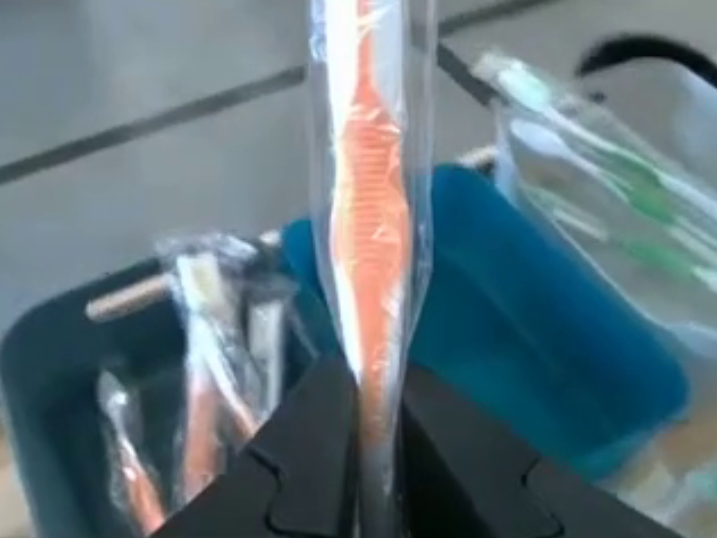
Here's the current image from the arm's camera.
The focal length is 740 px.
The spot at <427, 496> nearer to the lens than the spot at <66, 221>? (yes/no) Yes
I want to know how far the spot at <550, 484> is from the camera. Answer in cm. 6.8 centimeters
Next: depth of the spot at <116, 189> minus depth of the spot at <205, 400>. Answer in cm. 141.5 centimeters
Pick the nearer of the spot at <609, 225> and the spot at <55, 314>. The spot at <55, 314>
